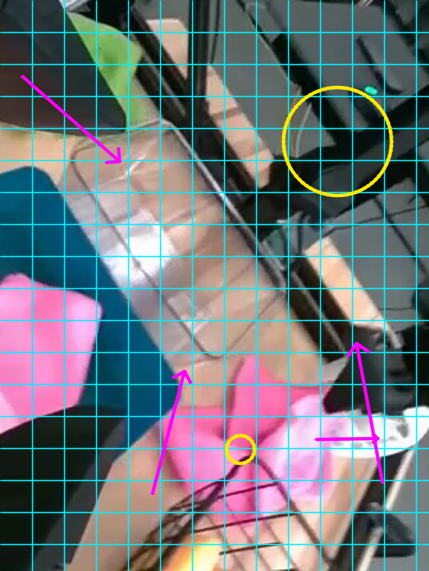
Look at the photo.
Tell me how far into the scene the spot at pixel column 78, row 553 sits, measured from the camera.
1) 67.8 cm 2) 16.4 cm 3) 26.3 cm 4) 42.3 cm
4
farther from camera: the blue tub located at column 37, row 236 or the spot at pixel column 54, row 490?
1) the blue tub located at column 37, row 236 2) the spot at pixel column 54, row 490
1
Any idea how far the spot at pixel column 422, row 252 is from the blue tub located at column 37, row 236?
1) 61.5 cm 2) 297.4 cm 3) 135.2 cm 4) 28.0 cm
2
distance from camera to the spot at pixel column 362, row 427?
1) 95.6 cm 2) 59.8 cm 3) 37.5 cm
2
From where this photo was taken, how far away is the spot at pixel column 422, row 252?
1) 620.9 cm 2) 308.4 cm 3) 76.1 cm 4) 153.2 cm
2
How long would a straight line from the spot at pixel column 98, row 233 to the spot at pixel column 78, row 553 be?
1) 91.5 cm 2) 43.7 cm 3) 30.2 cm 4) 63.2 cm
3
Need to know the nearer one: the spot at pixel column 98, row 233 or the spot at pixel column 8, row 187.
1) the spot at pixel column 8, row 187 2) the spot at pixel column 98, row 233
1
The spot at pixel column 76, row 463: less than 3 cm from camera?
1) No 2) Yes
1
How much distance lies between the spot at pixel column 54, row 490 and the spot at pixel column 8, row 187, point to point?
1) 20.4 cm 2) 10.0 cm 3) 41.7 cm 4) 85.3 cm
3
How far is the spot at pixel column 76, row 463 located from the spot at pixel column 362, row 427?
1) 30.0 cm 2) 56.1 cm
2
